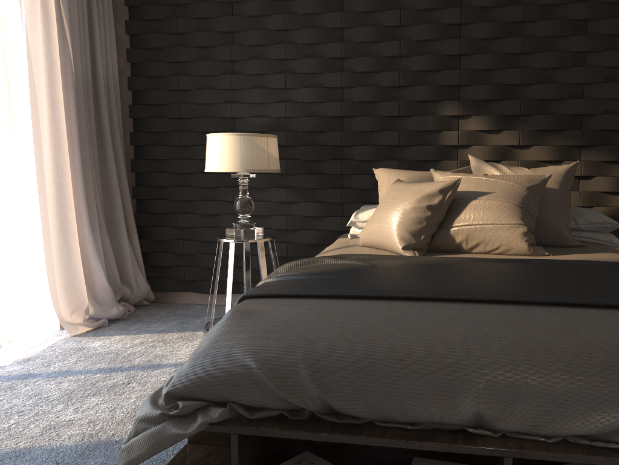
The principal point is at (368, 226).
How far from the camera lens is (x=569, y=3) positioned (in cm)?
340

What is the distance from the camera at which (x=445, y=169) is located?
3.62m

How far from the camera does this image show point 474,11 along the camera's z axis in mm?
3487

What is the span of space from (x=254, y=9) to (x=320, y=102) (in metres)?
0.78

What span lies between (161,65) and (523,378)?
11.3 ft

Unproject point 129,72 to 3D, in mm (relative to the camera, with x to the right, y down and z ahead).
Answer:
(-1778, -1154, 3970)

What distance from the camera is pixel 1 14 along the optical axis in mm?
2737

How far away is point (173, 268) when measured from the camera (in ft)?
13.1

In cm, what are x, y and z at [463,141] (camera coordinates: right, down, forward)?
(65, -57, 357)

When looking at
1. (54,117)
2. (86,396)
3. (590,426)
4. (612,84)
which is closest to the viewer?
(590,426)

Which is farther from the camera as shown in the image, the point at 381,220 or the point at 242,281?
the point at 242,281

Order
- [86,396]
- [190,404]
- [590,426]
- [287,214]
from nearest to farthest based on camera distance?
1. [590,426]
2. [190,404]
3. [86,396]
4. [287,214]

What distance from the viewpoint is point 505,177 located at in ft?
9.04

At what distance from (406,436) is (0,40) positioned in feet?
9.27

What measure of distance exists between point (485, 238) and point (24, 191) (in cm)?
252

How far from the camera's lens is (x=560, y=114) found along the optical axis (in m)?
3.49

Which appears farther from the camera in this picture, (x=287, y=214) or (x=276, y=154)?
(x=287, y=214)

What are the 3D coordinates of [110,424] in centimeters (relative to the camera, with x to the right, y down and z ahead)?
(-104, 80, 215)

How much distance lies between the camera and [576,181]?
11.6 feet

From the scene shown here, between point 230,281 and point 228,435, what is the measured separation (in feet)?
4.52

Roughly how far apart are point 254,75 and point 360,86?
768 millimetres

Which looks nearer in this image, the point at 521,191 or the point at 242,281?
the point at 521,191

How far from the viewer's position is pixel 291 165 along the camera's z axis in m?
3.77
